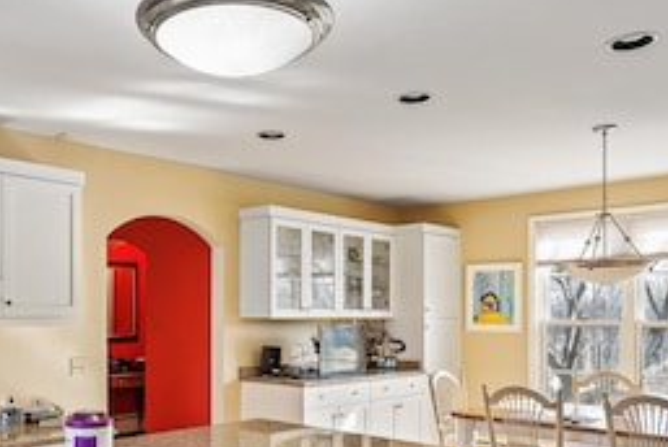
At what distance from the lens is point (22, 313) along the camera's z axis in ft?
11.7

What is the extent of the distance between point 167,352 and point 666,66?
12.9 ft

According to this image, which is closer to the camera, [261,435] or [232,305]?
[261,435]

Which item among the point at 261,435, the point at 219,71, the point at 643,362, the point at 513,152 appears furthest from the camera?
the point at 643,362

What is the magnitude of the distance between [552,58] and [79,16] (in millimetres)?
1926

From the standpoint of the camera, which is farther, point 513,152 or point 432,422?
point 432,422

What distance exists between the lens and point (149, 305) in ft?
19.3

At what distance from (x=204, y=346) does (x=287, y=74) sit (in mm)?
2647

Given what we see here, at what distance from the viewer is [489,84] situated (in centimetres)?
362

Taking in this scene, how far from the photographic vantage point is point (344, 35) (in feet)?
9.66

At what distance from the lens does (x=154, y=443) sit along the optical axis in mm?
2507

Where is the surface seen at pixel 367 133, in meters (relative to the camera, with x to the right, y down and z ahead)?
(0.17, -0.50, 4.44)

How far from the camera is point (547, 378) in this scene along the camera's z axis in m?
6.32

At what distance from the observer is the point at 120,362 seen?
22.7ft

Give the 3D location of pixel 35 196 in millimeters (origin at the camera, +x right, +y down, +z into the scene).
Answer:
(-1578, -138, 3682)

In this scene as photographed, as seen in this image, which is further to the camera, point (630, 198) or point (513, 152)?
point (630, 198)

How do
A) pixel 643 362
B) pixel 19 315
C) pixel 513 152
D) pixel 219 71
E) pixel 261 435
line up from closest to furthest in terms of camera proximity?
1. pixel 219 71
2. pixel 261 435
3. pixel 19 315
4. pixel 513 152
5. pixel 643 362

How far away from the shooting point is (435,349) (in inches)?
254

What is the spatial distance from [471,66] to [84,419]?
7.44 ft

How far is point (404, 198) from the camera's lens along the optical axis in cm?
683

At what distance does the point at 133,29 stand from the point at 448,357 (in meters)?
4.65

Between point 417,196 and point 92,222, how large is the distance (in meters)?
3.20

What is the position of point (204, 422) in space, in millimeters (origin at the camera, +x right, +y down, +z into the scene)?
(-997, 1517, 5257)
